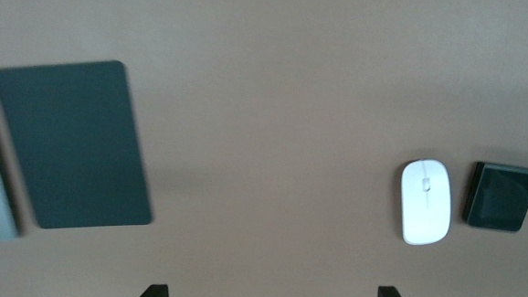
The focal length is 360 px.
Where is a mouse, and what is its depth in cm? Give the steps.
Position in the image: (425, 203)
Opposite edges: (401, 202), (451, 200)
Size in pixels = sqrt((451 - 401)^2 + (202 - 200)^2) = 50 px
Actual size: about 6.1 cm
Depth = focal length * actual size / size in pixels = 360 * 6.1 / 50 = 43.9 cm
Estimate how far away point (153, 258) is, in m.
0.48
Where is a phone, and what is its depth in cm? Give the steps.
Position in the image: (501, 197)
Opposite edges: (492, 229), (507, 165)
Size in pixels = sqrt((507 - 492)^2 + (229 - 165)^2) = 66 px
Actual size: about 8.4 cm
Depth = focal length * actual size / size in pixels = 360 * 8.4 / 66 = 45.8 cm
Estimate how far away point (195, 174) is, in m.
0.45
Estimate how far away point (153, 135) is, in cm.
43.3
